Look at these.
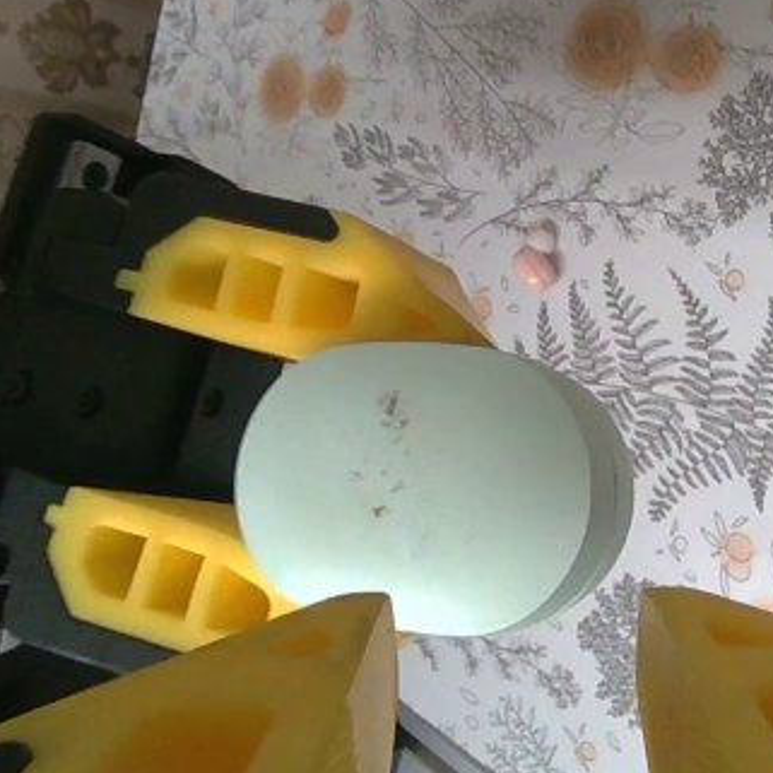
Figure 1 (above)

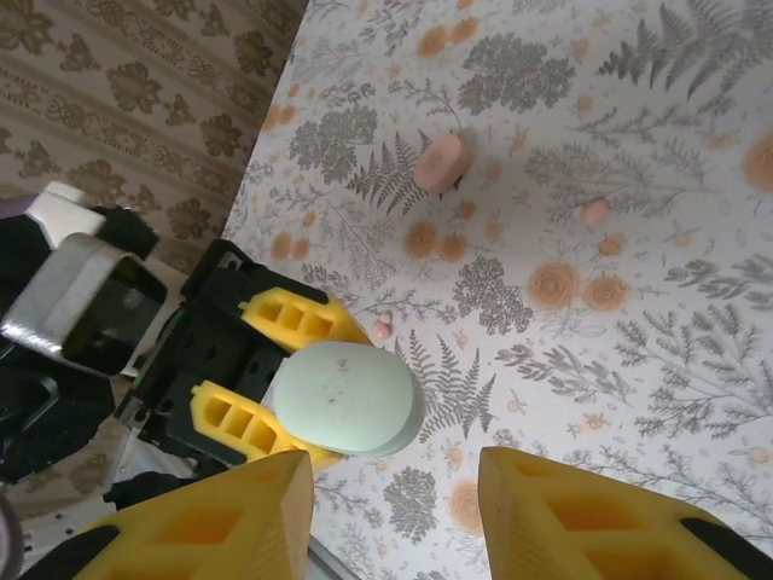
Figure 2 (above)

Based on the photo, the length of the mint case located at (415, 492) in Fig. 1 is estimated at 5.9 centimeters.
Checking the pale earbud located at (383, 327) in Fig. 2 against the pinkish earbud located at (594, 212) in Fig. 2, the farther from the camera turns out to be the pale earbud.
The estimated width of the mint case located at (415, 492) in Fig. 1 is 4.1 centimeters.
